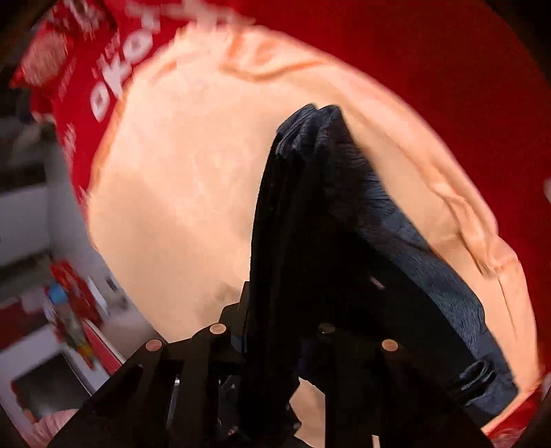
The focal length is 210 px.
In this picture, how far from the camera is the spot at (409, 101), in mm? Approx. 136 mm.
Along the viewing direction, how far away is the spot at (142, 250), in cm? Approx. 26.7 cm.
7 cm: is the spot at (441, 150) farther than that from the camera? Yes.
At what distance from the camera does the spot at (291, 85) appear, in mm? Approx. 170 mm.
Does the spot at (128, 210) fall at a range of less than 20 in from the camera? Yes.
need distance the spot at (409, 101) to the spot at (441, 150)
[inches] Approx. 2.2 in.
